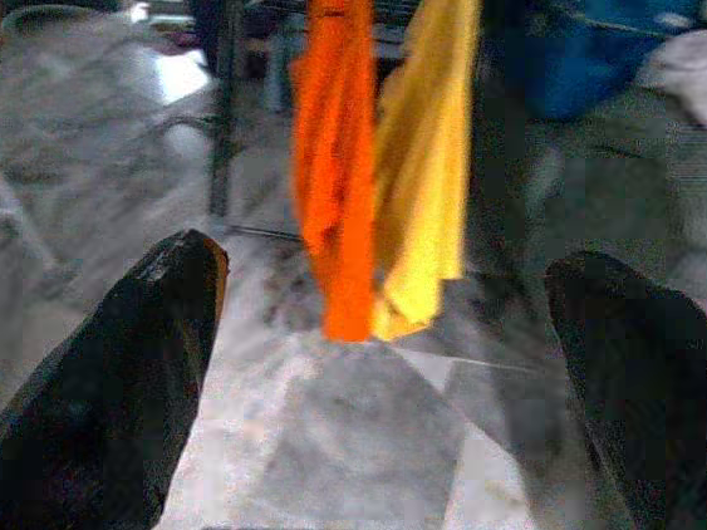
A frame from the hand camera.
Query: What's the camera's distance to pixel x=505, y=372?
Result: 98cm.
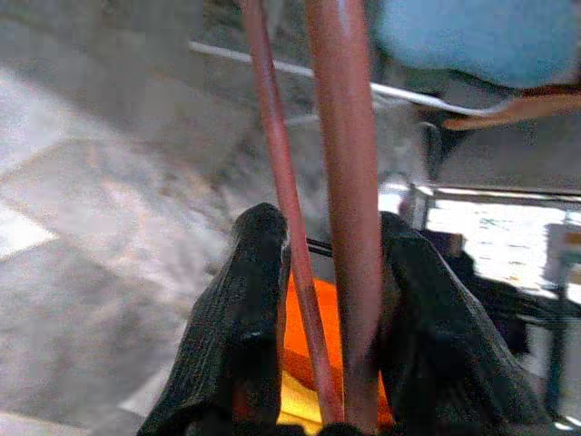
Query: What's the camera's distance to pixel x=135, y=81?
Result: 78cm.
